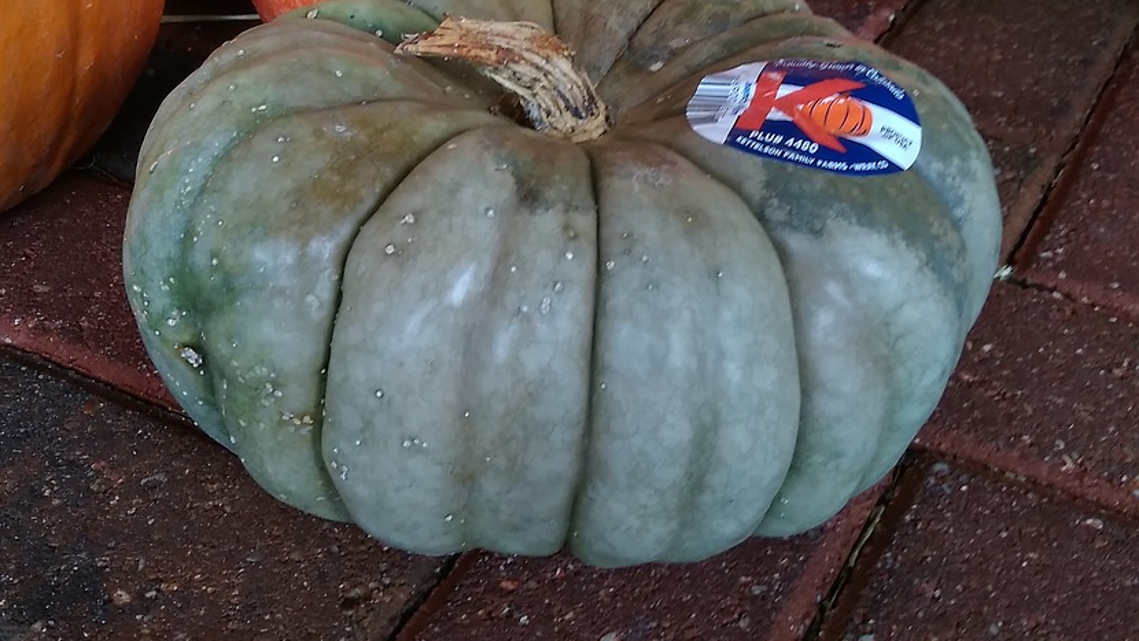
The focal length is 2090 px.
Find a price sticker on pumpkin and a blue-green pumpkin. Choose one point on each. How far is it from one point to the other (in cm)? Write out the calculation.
Price sticker on pumpkin: at (810, 115), depth ≈ 68.7 cm
Blue-green pumpkin: at (560, 255), depth ≈ 65.5 cm
Offset in the image plane ≈ 9.4 cm
Depth offset = 68.7 − 65.5 = 3.2 cm
Straight-line distance = √(offset in the image plane² + depth offset²) = √(9.4² + 3.2²) = 9.9 cm
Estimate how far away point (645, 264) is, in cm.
65.4
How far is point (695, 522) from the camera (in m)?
0.67
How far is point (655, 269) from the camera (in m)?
0.65
